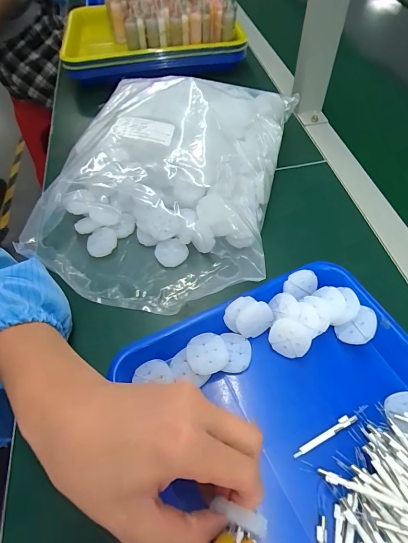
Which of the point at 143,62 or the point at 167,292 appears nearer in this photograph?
the point at 167,292

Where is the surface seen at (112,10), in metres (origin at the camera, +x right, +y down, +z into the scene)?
(-0.209, -0.600, 0.746)

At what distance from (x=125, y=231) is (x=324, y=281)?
0.234 m

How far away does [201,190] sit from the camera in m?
0.369

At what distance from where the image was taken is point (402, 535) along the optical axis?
8.29 inches

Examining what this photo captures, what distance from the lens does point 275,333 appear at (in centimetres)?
28.8

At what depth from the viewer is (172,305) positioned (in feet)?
1.110

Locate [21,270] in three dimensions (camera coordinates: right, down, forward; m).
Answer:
(-0.172, -0.001, 0.307)

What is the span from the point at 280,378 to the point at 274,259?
0.462 ft

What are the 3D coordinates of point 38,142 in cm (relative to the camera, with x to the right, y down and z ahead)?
(-66.4, -51.9, 130.5)

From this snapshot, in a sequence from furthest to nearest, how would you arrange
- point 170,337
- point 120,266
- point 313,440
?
1. point 120,266
2. point 170,337
3. point 313,440

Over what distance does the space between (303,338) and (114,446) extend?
0.173 m

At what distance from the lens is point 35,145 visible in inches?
51.77

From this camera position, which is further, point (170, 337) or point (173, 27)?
point (173, 27)

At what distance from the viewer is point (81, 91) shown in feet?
2.148

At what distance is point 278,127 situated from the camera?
0.425m

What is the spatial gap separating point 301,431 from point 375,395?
0.070 m

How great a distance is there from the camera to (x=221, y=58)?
618mm

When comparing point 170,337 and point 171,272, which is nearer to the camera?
point 170,337

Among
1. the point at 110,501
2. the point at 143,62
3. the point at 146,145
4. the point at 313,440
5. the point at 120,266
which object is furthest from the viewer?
the point at 143,62

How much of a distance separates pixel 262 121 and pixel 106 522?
40.9 centimetres

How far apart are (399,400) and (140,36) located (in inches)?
29.57

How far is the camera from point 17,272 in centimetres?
30.4
